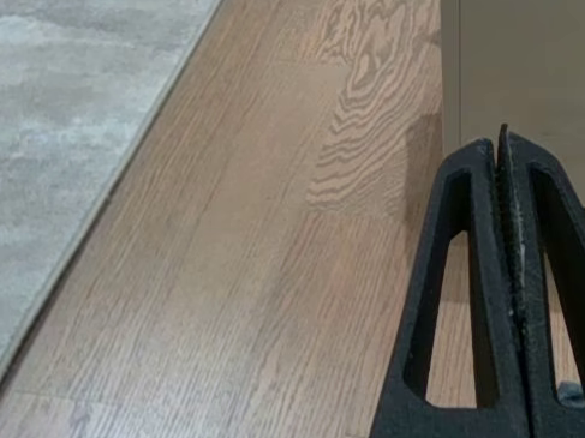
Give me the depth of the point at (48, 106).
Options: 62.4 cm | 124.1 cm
124.1 cm
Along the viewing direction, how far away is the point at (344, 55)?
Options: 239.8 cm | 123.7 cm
123.7 cm
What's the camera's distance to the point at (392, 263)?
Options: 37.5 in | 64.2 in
37.5 in
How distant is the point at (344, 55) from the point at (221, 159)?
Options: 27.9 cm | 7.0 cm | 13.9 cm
27.9 cm
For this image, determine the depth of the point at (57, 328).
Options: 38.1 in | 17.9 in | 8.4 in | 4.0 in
38.1 in
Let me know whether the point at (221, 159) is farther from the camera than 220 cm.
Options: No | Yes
No
